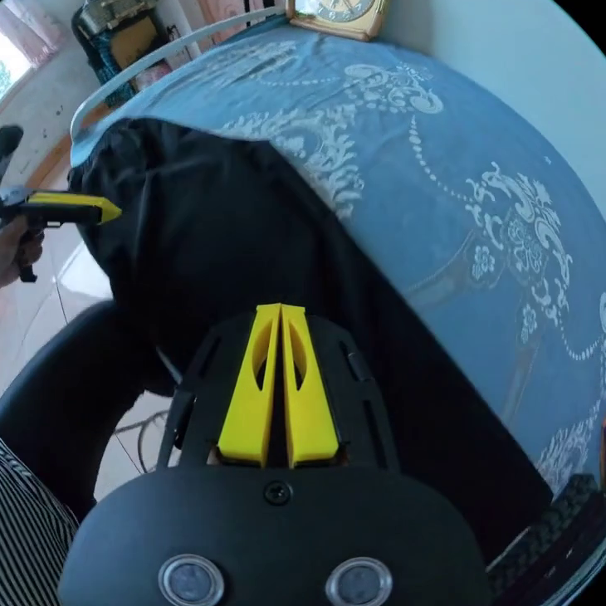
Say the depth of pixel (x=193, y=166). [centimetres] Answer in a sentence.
The distance between the lens and pixel (x=193, y=166) is 45.0 cm.
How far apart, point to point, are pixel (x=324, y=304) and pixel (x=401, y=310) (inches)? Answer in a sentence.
The distance from pixel (x=324, y=304) to pixel (x=401, y=310) is 5.1 in.
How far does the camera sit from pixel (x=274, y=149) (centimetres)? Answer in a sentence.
In this image, the depth of pixel (x=274, y=149) is roughly 45.3 cm.
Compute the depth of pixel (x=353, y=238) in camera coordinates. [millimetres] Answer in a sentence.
Measured from the camera, pixel (x=353, y=238) is 407 mm away.
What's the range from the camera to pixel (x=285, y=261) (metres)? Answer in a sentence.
Pixel (x=285, y=261) has a depth from the camera of 0.398 m.
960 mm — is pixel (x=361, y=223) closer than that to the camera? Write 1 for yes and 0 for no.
1
